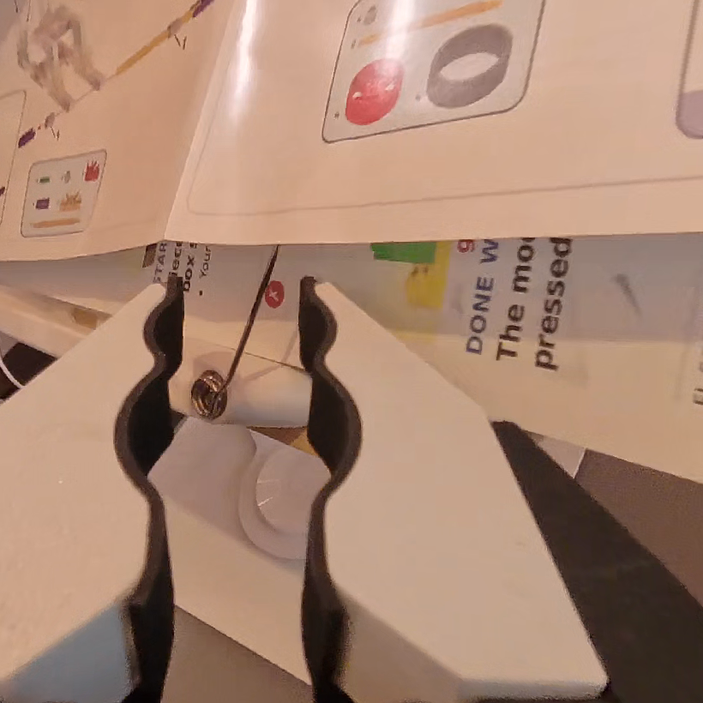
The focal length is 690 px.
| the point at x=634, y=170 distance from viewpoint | 10.8 centimetres |
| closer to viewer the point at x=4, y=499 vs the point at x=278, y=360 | The point at x=4, y=499 |
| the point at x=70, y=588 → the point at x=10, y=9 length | 24.1 centimetres |
